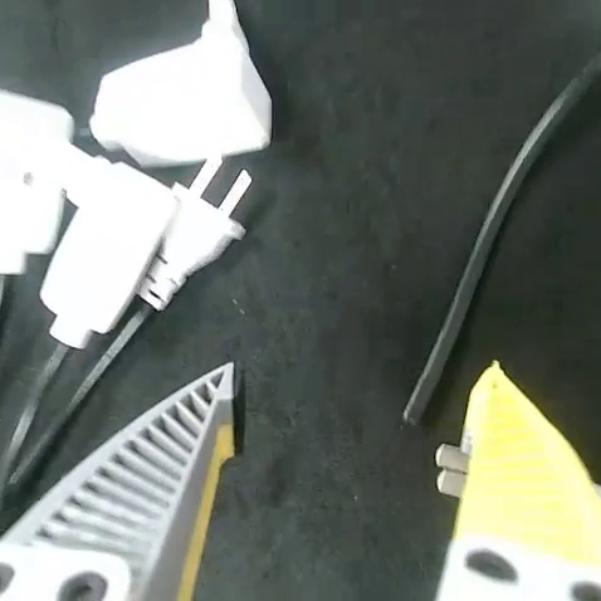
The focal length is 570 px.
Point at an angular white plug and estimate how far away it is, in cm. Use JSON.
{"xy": [182, 97], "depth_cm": 17.5}
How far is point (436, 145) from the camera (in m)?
0.182
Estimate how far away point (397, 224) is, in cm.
18.0
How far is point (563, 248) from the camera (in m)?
0.167
